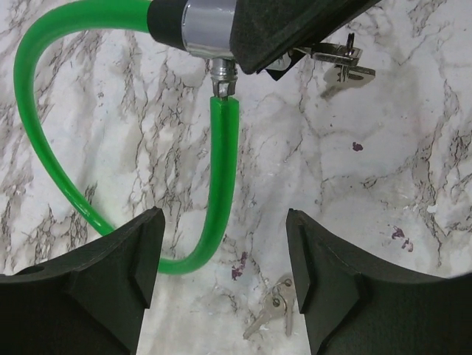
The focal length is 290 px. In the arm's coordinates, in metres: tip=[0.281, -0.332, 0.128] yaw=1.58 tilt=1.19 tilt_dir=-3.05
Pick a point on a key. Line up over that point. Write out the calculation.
Key: at (274, 305)
Going straight down, the gripper lands at: (225, 217)
Error right in the picture: about 0.012 m
Error up in the picture: about -0.052 m
Picture right, in the arm's axes = (cos(yaw), sin(yaw)) = (cos(1.58), sin(1.58)) = (-0.009, 1.000)
Picture up, in the arm's axes = (-sin(yaw), cos(yaw)) = (-1.000, -0.009)
Move = error right * picture right + error up * picture up = 0.012 * (-0.009, 1.000) + (-0.052) * (-1.000, -0.009) = (0.052, 0.012) m
New position = tip + move = (0.281, -0.332) + (0.052, 0.012) = (0.333, -0.320) m
Length of the move = sqrt(0.052^2 + 0.012^2) = 0.053 m
Lined up before the move (within 0.02 m)? 0.053 >= 0.02, so no
